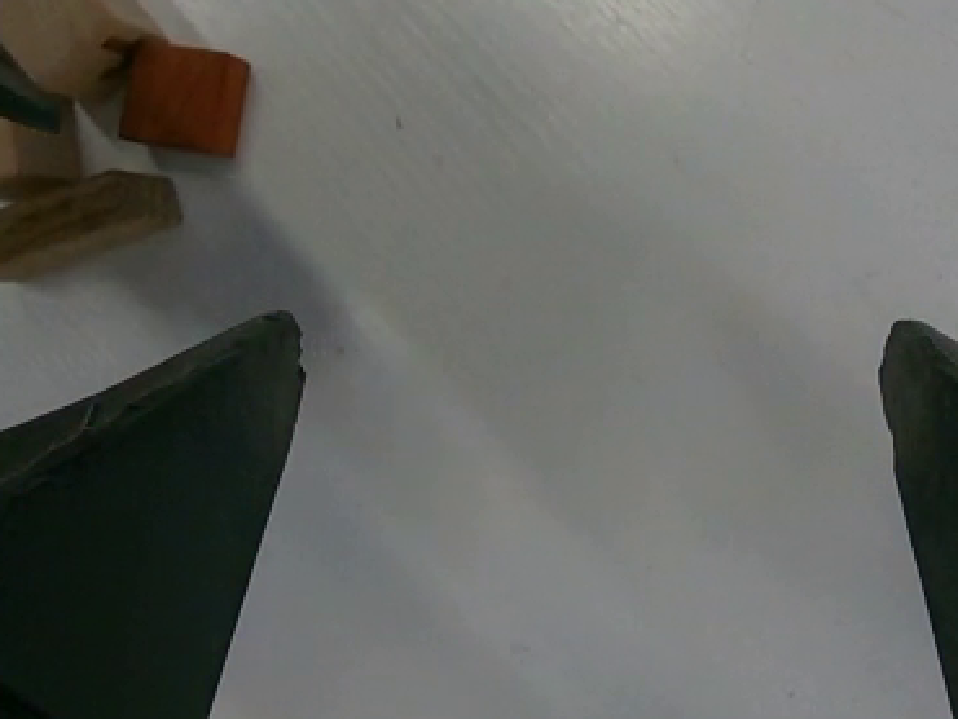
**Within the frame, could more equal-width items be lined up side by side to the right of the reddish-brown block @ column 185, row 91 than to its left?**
Yes

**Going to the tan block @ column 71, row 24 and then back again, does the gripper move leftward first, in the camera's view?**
Yes

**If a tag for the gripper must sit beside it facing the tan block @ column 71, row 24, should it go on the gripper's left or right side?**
Left

